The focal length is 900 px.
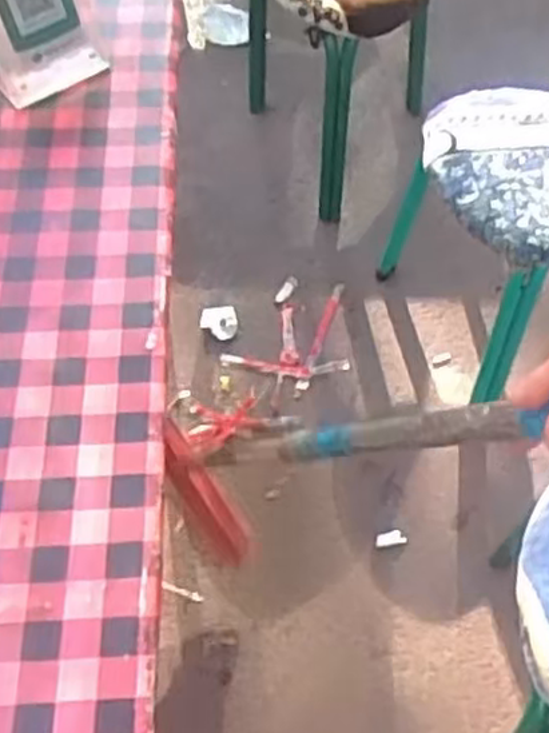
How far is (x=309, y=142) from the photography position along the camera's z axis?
5.998ft

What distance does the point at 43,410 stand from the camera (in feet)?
2.255

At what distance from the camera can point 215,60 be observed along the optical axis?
1874mm

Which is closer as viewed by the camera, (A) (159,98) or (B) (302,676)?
(A) (159,98)

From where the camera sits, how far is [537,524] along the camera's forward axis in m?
0.925

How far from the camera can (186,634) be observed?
4.209ft

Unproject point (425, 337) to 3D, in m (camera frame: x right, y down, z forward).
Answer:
(0.259, -0.052, 1.535)

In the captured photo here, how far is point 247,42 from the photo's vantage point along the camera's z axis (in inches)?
74.70

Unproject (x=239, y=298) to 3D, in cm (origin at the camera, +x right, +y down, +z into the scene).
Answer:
(-5.9, -11.9, 154.8)

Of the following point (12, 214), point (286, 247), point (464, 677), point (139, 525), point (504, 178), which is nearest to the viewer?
point (139, 525)

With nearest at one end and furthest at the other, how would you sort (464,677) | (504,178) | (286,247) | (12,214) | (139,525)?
(139,525) < (12,214) < (504,178) < (464,677) < (286,247)

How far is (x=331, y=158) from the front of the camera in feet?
5.039

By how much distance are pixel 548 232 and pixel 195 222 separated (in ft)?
2.322

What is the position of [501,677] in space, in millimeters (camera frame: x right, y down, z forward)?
(310, 421, 1256)

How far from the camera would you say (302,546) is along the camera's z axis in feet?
4.460

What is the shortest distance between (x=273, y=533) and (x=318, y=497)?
0.288 feet

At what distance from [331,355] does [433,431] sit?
0.810 meters

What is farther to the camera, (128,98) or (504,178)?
(504,178)

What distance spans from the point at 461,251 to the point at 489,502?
1.453 feet

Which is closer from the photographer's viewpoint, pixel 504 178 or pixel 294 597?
pixel 504 178

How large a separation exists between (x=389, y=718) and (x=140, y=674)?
2.411 ft

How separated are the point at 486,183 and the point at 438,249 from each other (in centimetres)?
39.7

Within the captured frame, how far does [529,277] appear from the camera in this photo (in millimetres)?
1134
